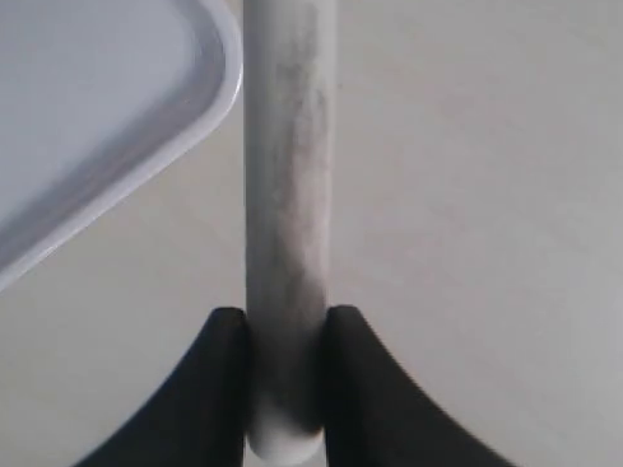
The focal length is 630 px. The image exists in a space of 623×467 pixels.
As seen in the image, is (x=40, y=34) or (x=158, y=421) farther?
(x=40, y=34)

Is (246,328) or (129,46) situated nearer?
(246,328)

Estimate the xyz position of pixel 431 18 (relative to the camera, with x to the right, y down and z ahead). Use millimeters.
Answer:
(38, -69, 200)

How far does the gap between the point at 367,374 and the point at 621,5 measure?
16.1 cm

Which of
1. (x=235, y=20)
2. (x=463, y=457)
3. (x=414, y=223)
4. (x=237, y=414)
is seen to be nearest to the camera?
(x=463, y=457)

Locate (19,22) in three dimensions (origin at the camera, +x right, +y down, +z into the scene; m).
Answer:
(-0.102, -0.074, 0.210)

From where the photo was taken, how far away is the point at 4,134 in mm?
229

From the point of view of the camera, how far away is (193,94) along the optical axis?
213 millimetres

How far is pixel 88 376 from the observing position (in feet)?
0.895

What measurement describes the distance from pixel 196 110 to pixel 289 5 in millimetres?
130

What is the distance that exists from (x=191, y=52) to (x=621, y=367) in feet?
0.637

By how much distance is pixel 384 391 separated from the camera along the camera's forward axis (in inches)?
3.49

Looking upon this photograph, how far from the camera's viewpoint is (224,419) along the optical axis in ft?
0.272

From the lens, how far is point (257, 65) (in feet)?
0.306

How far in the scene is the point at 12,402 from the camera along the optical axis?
0.931 ft

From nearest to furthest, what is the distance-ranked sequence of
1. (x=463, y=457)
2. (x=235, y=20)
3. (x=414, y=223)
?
(x=463, y=457) → (x=235, y=20) → (x=414, y=223)

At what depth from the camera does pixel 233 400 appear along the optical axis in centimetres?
9.2

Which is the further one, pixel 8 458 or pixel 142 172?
pixel 8 458

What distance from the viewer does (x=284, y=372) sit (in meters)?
0.107

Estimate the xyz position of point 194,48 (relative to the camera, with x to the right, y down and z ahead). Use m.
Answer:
(-0.040, -0.063, 0.208)

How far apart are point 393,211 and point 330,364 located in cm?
13.1

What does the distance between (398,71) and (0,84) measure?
0.467 ft

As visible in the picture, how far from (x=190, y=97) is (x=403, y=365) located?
0.132 meters
